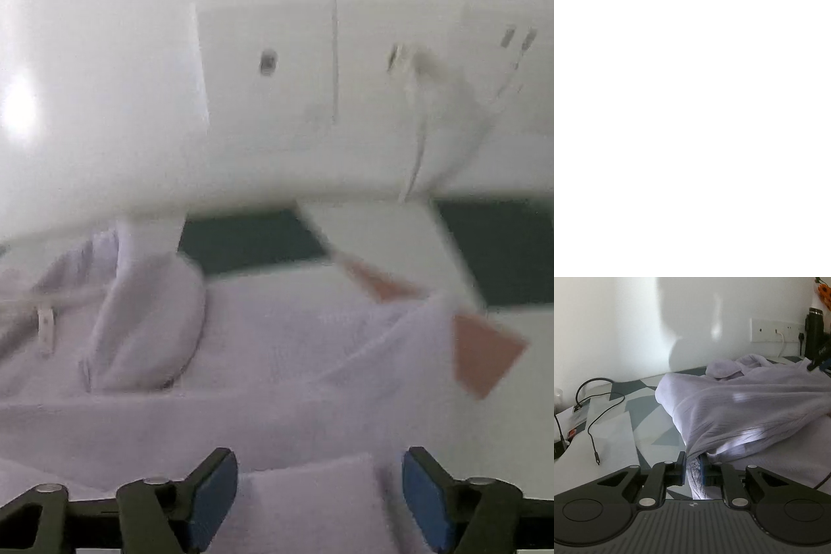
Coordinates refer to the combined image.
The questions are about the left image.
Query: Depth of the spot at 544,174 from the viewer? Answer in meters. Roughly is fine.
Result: It's roughly 0.35 meters from the lens.
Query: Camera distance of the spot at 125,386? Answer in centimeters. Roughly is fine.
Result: The camera is 23 centimeters from the spot at 125,386.
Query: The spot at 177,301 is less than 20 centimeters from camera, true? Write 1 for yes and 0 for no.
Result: 0
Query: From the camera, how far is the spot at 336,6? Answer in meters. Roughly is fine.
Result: The camera is 0.28 meters from the spot at 336,6.
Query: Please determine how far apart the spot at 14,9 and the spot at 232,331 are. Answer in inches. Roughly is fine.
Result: It's about 10 inches.
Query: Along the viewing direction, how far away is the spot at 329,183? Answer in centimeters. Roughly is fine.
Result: That's 36 centimeters.
